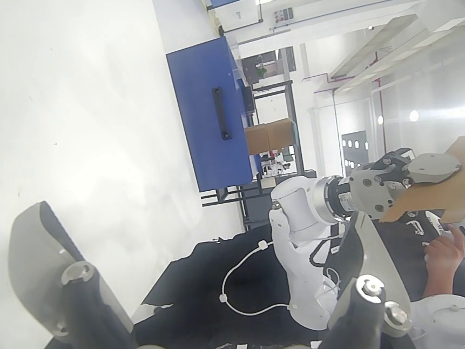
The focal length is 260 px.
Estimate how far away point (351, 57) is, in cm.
674.2
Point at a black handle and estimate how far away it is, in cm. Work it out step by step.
Position in the image: (215, 90)
Opposite edges: (215, 87), (227, 139)
Size in pixels = sqrt((227 - 215)**2 + (139 - 87)**2) = 53 px
Actual size ~ 14.0 cm
Depth = focal length * actual size / size in pixels = 260 * 14.0 / 53 = 68.7 cm
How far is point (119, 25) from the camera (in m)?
0.43
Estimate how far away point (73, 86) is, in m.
0.30
